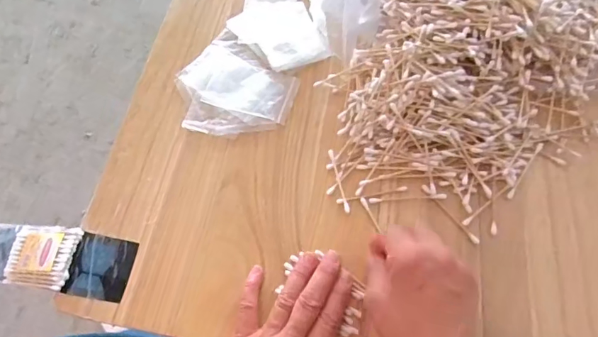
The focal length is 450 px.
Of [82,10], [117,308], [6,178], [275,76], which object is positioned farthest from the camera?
[82,10]

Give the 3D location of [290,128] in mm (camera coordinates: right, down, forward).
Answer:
(-11, -45, 497)

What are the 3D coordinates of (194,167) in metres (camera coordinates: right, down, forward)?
(-0.113, -0.002, 0.474)

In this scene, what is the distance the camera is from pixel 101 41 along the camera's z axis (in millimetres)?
1212

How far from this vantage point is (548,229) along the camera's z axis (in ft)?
1.47

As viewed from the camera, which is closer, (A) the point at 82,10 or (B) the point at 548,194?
(B) the point at 548,194

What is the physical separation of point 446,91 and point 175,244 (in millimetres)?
306

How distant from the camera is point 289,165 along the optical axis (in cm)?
47.6

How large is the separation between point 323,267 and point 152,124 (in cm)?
25.4

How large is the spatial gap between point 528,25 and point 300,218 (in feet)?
0.97

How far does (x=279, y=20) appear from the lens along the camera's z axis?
0.56m

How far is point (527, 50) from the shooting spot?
487mm

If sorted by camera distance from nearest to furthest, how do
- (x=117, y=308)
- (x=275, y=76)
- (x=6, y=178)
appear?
1. (x=117, y=308)
2. (x=275, y=76)
3. (x=6, y=178)

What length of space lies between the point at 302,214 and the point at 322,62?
19.5 centimetres

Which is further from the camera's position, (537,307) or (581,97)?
(581,97)

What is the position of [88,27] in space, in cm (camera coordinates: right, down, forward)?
(-61.9, -41.6, 124.8)

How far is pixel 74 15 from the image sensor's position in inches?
50.17

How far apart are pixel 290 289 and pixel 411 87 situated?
23.3 cm

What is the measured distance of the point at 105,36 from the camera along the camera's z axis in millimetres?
1224

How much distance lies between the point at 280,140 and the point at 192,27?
0.694 feet

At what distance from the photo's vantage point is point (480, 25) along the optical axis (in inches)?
19.18

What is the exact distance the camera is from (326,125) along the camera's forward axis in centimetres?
49.9

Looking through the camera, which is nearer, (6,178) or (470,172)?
(470,172)
